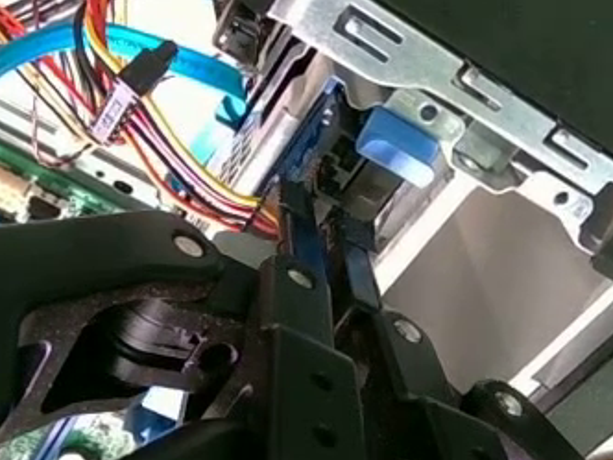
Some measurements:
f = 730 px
> Determine whether the point at column 355, row 326 or the point at column 96, row 300 is closer to the camera.
the point at column 96, row 300
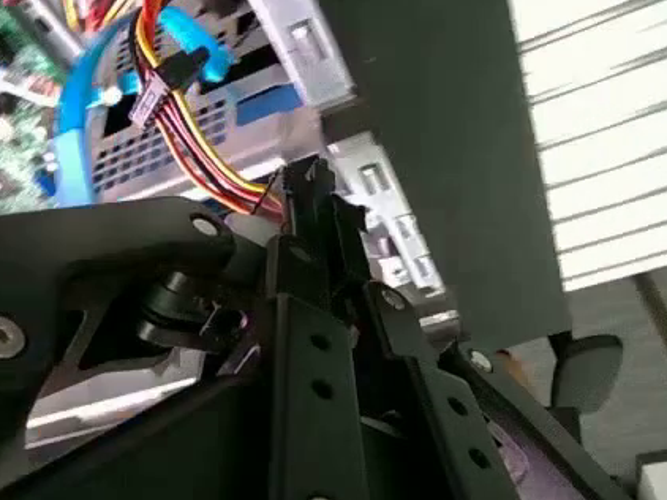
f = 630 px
> Determine whether the point at column 392, row 160 or the point at column 201, row 100 is closer to the camera.
the point at column 392, row 160
